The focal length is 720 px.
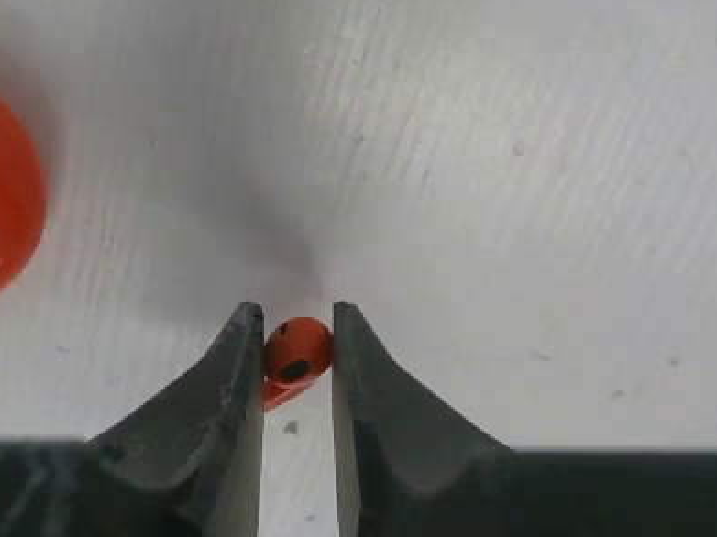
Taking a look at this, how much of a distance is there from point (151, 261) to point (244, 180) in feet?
0.091

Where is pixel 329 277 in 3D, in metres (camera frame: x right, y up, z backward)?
(-0.007, -0.002, -0.165)

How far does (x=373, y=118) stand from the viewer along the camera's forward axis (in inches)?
5.97

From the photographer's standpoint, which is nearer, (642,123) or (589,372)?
(642,123)

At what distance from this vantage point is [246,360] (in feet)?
0.363

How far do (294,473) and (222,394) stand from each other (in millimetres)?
98

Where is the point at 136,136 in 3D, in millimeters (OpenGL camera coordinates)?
(-46, 27, -143)

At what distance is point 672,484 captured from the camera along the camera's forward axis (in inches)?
1.38

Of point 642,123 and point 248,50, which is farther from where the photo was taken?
point 642,123

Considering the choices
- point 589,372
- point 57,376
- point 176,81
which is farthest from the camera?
point 589,372

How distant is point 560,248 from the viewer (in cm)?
17.3

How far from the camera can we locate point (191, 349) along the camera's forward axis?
166mm

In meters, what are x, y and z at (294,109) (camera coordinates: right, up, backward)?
(-0.013, 0.033, -0.147)

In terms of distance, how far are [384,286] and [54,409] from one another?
0.272ft

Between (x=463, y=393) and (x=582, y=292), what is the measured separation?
0.039m

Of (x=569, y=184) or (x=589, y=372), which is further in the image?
(x=589, y=372)

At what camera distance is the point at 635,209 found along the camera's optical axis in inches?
6.82

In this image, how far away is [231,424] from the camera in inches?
3.38

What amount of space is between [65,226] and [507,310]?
0.105 metres

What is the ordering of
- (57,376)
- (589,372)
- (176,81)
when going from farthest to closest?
(589,372)
(57,376)
(176,81)

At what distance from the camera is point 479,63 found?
151 millimetres

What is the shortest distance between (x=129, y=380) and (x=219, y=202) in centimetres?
4.9

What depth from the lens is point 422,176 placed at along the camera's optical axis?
159 mm
